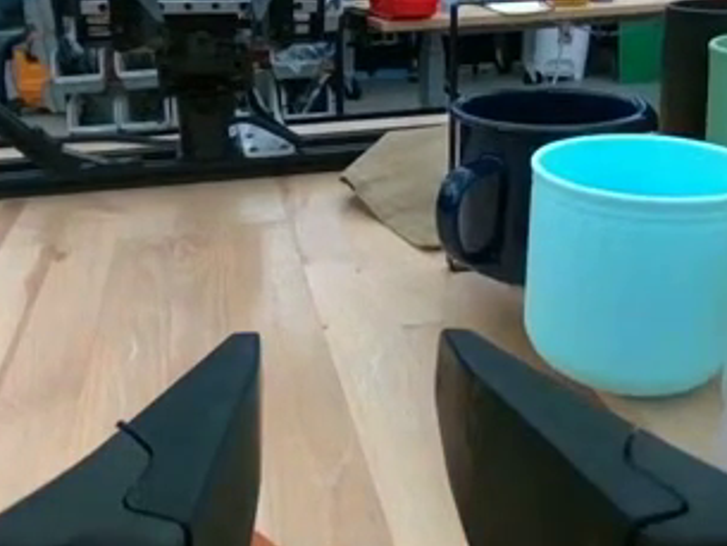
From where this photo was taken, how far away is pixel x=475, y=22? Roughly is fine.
~2.22m
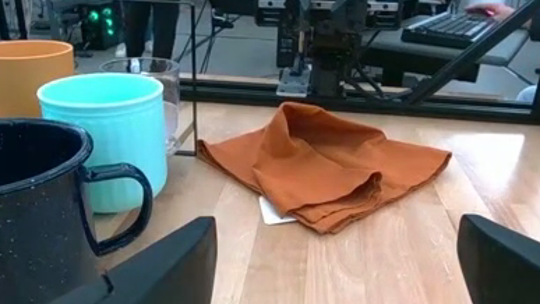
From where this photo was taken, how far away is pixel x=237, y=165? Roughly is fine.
~0.53m
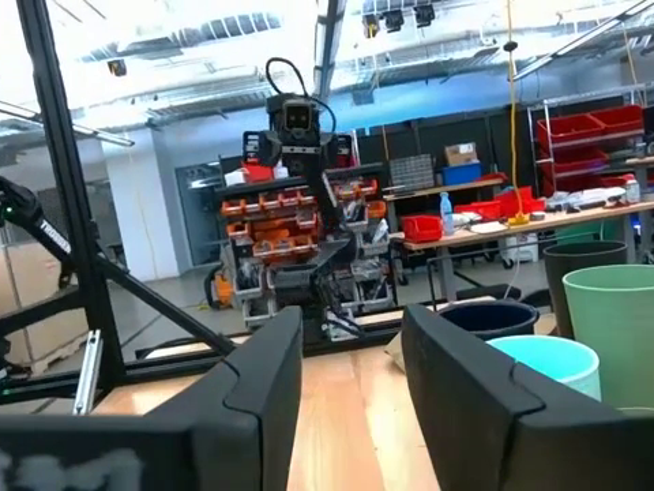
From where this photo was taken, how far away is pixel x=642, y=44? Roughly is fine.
~4.81m
